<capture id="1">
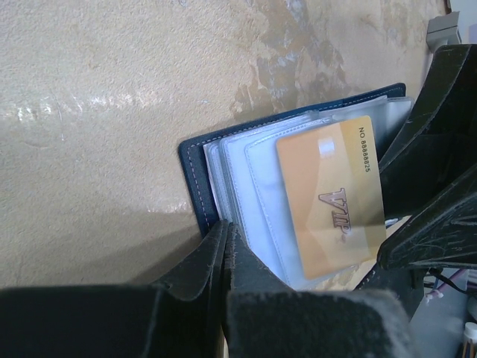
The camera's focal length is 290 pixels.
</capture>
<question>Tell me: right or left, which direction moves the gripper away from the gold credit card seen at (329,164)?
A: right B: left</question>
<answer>B: left</answer>
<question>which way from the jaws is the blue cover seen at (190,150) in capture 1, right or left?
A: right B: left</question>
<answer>B: left</answer>
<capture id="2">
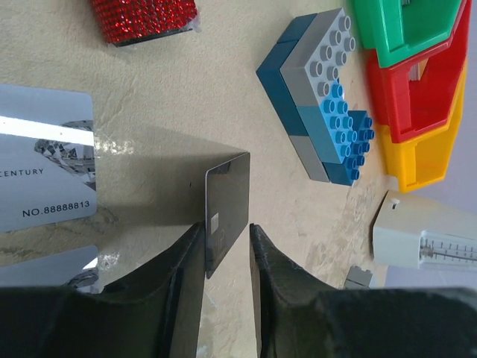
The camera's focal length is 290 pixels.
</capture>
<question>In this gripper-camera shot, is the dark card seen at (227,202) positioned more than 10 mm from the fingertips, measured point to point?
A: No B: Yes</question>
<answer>B: Yes</answer>
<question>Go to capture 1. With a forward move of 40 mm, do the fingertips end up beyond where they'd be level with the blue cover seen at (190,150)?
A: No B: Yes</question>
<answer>B: Yes</answer>
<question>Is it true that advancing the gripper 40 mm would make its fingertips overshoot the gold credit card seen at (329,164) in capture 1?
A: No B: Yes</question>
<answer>B: Yes</answer>
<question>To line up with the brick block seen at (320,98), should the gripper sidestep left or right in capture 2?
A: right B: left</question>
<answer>A: right</answer>
